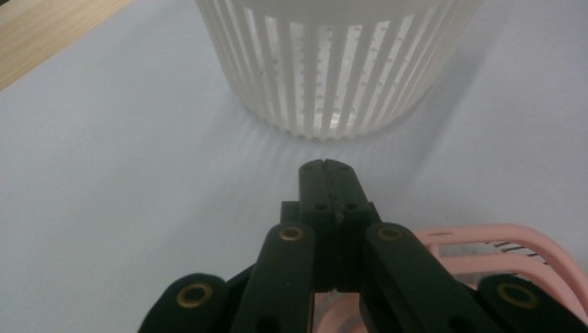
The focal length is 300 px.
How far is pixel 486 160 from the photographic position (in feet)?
0.49

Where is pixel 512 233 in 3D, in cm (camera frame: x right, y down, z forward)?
(6.4, 2.0, 8.7)

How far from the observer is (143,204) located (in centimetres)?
14.1

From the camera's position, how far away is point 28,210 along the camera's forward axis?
140mm

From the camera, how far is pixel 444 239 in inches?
3.37

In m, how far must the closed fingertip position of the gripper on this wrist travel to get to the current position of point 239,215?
0.05

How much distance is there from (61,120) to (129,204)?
0.07 meters

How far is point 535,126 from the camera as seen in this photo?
0.517 ft

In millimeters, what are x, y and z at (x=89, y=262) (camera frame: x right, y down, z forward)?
(-89, 43, 130)

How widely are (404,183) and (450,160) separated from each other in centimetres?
2.8

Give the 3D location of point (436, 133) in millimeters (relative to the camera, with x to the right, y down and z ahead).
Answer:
(74, -17, 156)

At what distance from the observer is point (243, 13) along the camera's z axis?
85mm

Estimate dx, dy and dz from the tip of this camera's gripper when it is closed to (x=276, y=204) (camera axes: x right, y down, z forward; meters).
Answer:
(-0.018, 0.011, 0.029)

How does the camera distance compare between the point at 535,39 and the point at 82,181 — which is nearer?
the point at 82,181

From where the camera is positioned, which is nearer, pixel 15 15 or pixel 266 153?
pixel 266 153

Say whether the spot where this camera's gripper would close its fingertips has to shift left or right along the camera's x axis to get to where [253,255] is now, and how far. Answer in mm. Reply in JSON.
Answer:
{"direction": "left", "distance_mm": 28}

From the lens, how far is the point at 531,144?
0.503ft

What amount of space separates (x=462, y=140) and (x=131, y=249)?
0.553 feet

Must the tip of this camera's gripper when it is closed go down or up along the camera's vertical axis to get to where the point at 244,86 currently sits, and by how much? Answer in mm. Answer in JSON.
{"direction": "up", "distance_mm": 42}

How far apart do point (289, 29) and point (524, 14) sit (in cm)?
19.1

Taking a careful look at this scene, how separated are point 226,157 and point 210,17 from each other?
67 mm

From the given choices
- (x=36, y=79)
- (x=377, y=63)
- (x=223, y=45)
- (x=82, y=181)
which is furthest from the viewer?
(x=36, y=79)

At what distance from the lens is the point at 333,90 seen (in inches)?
4.23

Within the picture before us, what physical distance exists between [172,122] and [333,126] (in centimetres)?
8.5

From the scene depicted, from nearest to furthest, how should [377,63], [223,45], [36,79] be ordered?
[377,63], [223,45], [36,79]

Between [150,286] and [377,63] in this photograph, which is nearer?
[377,63]

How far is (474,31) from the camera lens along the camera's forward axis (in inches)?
7.25
